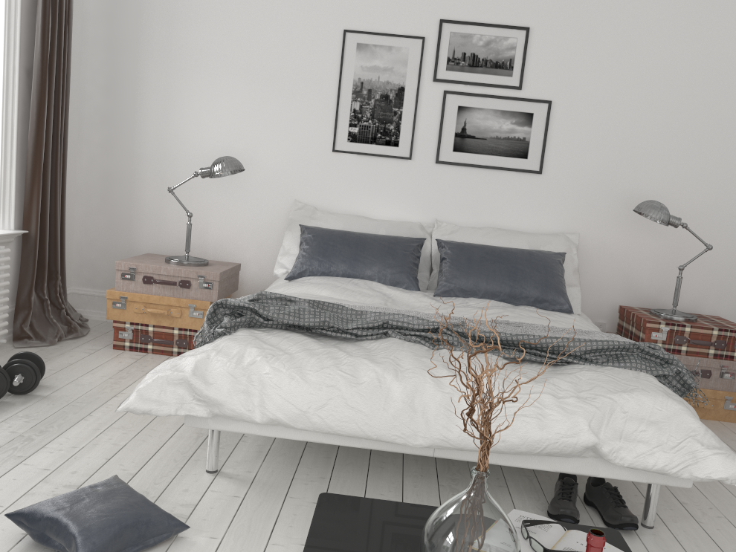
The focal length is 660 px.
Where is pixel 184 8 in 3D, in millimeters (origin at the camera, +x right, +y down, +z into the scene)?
(-1248, -1815, 4467)

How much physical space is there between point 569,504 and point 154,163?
3532mm

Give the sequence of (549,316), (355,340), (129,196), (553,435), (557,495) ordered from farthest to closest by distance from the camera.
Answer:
(129,196)
(549,316)
(355,340)
(557,495)
(553,435)

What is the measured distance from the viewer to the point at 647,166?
4429 millimetres

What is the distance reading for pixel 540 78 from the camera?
173 inches

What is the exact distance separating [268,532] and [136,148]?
3265 mm

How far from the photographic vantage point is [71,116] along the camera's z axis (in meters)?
4.51

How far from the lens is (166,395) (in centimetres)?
234

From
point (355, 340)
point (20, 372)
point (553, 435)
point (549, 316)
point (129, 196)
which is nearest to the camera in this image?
point (553, 435)

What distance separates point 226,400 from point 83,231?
2.93m

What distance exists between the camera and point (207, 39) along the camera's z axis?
14.7 feet

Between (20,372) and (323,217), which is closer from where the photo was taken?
(20,372)

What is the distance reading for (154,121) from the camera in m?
4.58

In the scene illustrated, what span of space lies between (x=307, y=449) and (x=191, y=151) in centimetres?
255

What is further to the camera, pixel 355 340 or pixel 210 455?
pixel 355 340

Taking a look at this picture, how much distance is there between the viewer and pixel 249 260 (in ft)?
15.3

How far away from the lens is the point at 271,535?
2154mm

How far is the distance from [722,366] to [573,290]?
3.08ft

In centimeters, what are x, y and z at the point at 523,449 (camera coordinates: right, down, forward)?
(54, 60, 228)

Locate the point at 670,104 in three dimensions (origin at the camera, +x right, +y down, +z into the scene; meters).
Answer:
(2.00, -1.14, 4.37)

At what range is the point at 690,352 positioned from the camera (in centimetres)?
387

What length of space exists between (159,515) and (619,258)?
3.54 meters

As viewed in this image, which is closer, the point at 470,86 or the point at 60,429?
the point at 60,429
